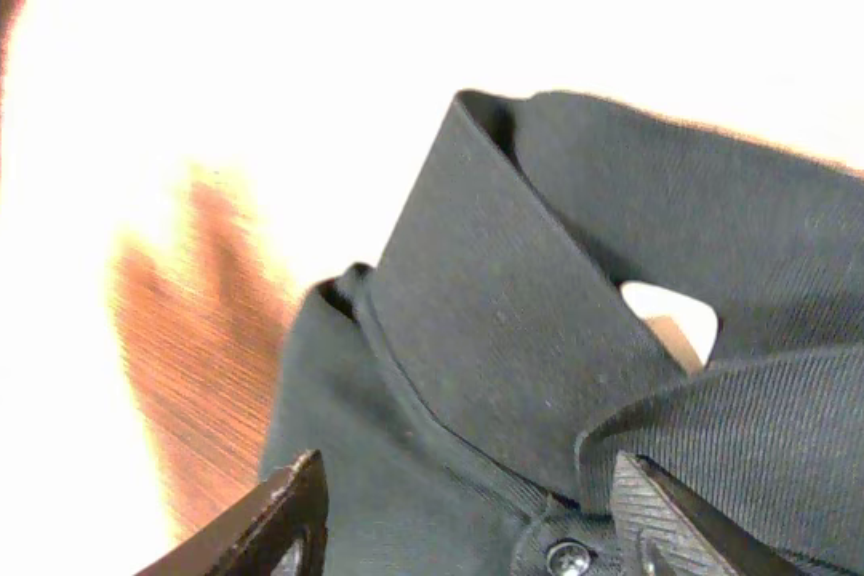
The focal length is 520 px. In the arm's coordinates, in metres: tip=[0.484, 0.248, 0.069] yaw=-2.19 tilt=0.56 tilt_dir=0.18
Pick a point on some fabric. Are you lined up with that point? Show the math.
Fabric: at (479, 373)
Where the gripper would land: (551, 414)
Offset right in the picture ≈ -0.022 m
Offset up in the picture ≈ 0.007 m
Picture right, in the arm's axes = (cos(yaw), sin(yaw)) = (cos(-2.19), sin(-2.19)) = (-0.580, -0.814)
Picture up, in the arm's axes = (-sin(yaw), cos(yaw)) = (0.814, -0.580)
Move = offset right * picture right + offset up * picture up = -0.022 * (-0.580, -0.814) + 0.007 * (0.814, -0.580) = (0.018, 0.014) m
New position = tip + move = (0.484, 0.248) + (0.018, 0.014) = (0.502, 0.262) m
Length of the move = sqrt(0.018^2 + 0.014^2) = 0.023 m
Lined up (within 0.02 m)? 0.023 >= 0.02, so no
